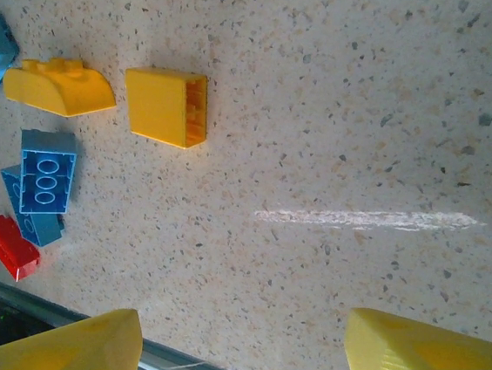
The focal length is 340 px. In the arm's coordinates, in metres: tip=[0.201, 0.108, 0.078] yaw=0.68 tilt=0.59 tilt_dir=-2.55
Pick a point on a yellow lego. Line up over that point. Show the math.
Yellow lego: pixel (167, 99)
Spot straight below the gripper: (332, 223)
Gap right in the image: about -0.075 m
Gap up in the image: about 0.049 m
Image right, in the arm's axes = (cos(yaw), sin(yaw)) = (cos(0.68), sin(0.68)) = (0.778, 0.629)
Image up, in the arm's axes = (-sin(yaw), cos(yaw)) = (-0.629, 0.778)
Move = gap right * image right + gap up * image up = -0.075 * (0.778, 0.629) + 0.049 * (-0.629, 0.778) = (-0.089, -0.009) m
Goal = tip + move = (0.201, 0.108) + (-0.089, -0.009) = (0.112, 0.099) m
Length of the move = sqrt((-0.089)^2 + (-0.009)^2) = 0.089 m
Lined up before the move (within 0.02 m)? 0.089 >= 0.02, so no
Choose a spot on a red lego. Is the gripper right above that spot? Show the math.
Red lego: pixel (18, 255)
Spot straight below the gripper: (332, 223)
Gap right in the image: about -0.310 m
Gap up in the image: about -0.117 m
Image right, in the arm's axes = (cos(yaw), sin(yaw)) = (cos(0.68), sin(0.68)) = (0.778, 0.629)
Image up, in the arm's axes = (-sin(yaw), cos(yaw)) = (-0.629, 0.778)
Move = gap right * image right + gap up * image up = -0.310 * (0.778, 0.629) + (-0.117) * (-0.629, 0.778) = (-0.168, -0.286) m
Goal = tip + move = (0.201, 0.108) + (-0.168, -0.286) = (0.033, -0.178) m
Length of the move = sqrt((-0.168)^2 + (-0.286)^2) = 0.332 m
Lined up (within 0.02 m)? 0.332 >= 0.02, so no
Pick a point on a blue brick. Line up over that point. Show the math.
Blue brick: pixel (49, 153)
Spot straight below the gripper: (332, 223)
Gap right in the image: about -0.186 m
Gap up in the image: about 0.008 m
Image right, in the arm's axes = (cos(yaw), sin(yaw)) = (cos(0.68), sin(0.68)) = (0.778, 0.629)
Image up, in the arm's axes = (-sin(yaw), cos(yaw)) = (-0.629, 0.778)
Move = gap right * image right + gap up * image up = -0.186 * (0.778, 0.629) + 0.008 * (-0.629, 0.778) = (-0.150, -0.111) m
Goal = tip + move = (0.201, 0.108) + (-0.150, -0.111) = (0.051, -0.003) m
Length of the move = sqrt((-0.150)^2 + (-0.111)^2) = 0.187 m
Lined up before the move (within 0.02 m)? 0.187 >= 0.02, so no
